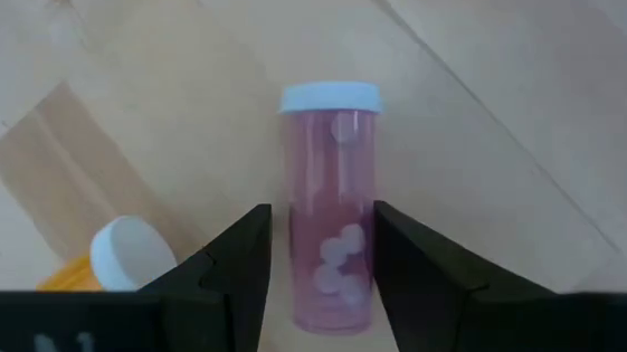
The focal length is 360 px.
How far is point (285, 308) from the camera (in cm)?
10.4
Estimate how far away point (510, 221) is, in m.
0.098
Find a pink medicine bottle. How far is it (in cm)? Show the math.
Position in the image: (330, 110)
Edges: (330, 82), (330, 333)
Apparent span = 333 − 82 = 251 px
Real span ≈ 6.4 cm
Depth = focal length × real span ÷ apparent span = 360 × 6.4 ÷ 251 = 9.2 cm
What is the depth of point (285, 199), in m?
0.105
